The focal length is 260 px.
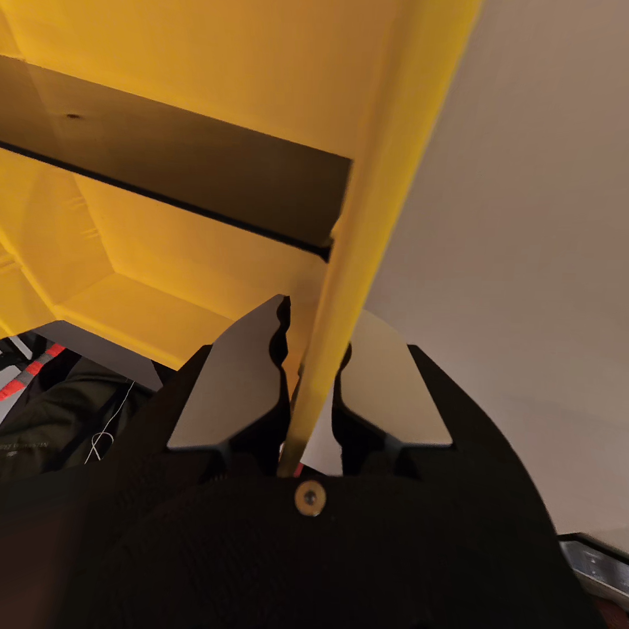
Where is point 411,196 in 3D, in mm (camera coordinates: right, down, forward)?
(42, -51, 114)

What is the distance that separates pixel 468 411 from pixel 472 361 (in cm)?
9.9

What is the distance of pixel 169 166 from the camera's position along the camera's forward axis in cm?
7.9

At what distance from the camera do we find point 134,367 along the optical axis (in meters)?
0.352

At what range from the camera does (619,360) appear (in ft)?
0.412

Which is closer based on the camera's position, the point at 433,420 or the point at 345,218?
the point at 345,218

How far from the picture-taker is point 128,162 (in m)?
0.076

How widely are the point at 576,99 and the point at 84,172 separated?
14.7 centimetres

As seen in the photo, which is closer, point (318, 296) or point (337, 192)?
point (337, 192)

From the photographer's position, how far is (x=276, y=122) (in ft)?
0.356

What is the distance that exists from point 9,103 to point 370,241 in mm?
140

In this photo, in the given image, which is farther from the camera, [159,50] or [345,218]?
[159,50]

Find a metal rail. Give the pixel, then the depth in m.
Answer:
(599, 571), 0.319 m

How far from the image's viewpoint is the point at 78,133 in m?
0.085

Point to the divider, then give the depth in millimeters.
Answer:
(204, 170), 81 millimeters

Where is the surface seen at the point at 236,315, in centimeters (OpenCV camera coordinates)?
(-5.5, 0.1, 18.6)

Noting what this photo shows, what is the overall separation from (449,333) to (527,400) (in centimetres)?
6.8

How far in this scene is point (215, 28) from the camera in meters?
0.097

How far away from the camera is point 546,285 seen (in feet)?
0.384
